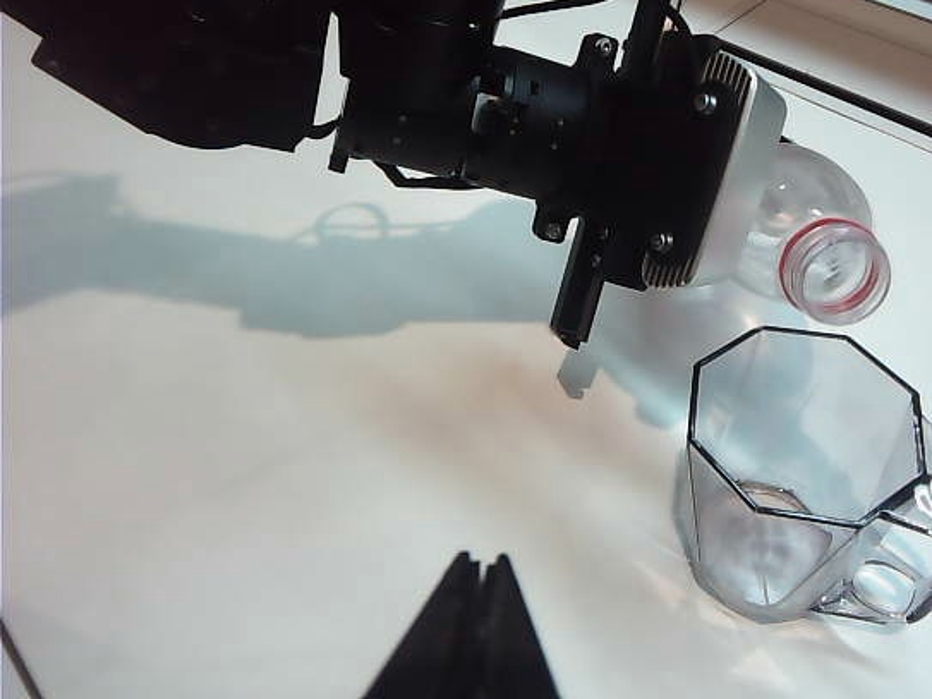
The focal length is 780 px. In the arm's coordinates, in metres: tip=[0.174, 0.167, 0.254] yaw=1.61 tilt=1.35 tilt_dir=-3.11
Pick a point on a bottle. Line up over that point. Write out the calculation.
Bottle: pixel (814, 256)
Going straight down, the gripper lands: below the image
Gap right in the image ≈ 0.091 m
Gap up in the image ≈ 0.151 m
Image right, in the arm's axes = (cos(yaw), sin(yaw)) = (cos(1.61), sin(1.61)) = (-0.039, 0.999)
Image up, in the arm's axes = (-sin(yaw), cos(yaw)) = (-0.999, -0.039)
Move = gap right × image right + gap up × image up = 0.091 × (-0.039, 0.999) + 0.151 × (-0.999, -0.039) = (-0.154, 0.085) m
Goal = tip + move = (0.174, 0.167) + (-0.154, 0.085) = (0.020, 0.252) m
Distance to move = √((-0.154)² + 0.085²) = 0.176 m
Already lined up (within 0.02 m)? 0.176 ≥ 0.02, so no
